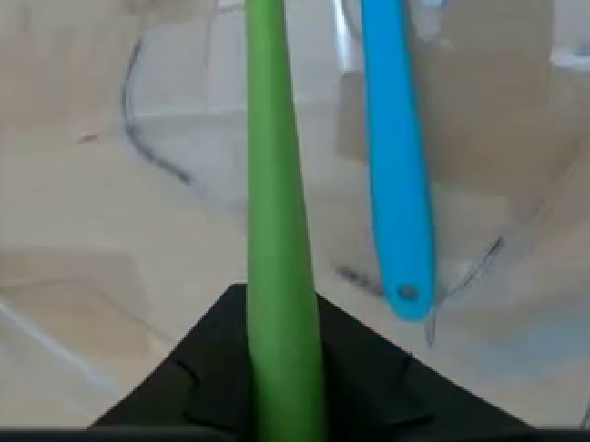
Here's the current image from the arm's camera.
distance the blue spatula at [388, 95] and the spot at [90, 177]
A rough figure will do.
12 cm
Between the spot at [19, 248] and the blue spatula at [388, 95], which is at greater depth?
The spot at [19, 248]
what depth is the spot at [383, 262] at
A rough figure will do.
20 cm
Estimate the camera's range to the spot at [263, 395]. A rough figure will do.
7 cm
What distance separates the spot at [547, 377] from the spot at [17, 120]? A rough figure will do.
22 cm
